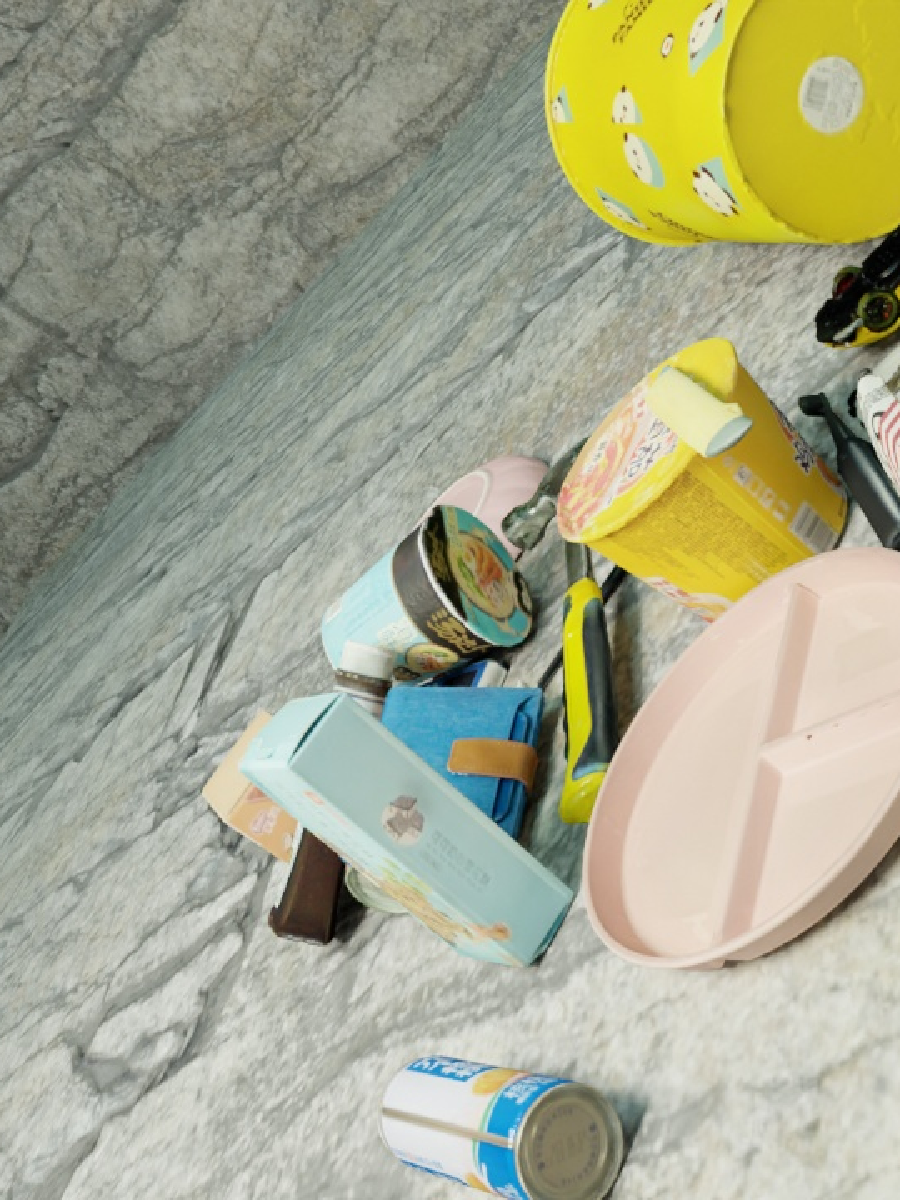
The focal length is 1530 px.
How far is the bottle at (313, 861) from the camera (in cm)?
100.5
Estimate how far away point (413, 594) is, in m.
1.01
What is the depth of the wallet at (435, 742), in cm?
92.0
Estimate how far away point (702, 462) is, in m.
0.79
